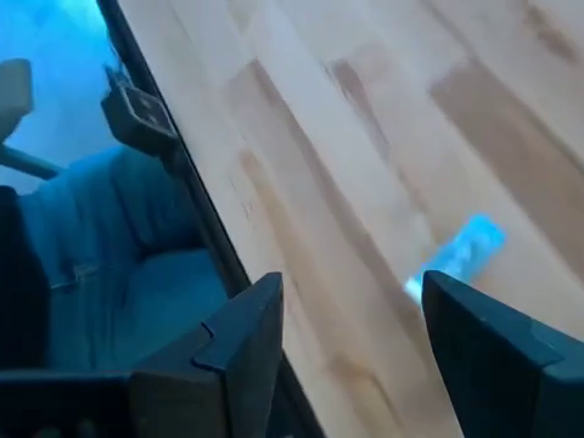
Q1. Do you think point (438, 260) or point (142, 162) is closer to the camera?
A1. Point (438, 260) is nearer the lens.

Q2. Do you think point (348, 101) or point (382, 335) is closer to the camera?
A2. Point (382, 335) is nearer the lens.

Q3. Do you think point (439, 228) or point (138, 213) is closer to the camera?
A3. Point (439, 228) is nearer the lens.

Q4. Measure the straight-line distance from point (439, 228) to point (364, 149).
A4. approx 78 millimeters

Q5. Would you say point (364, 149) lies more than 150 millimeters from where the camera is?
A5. yes

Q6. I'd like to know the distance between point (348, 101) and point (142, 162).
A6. They're about 430 millimeters apart.

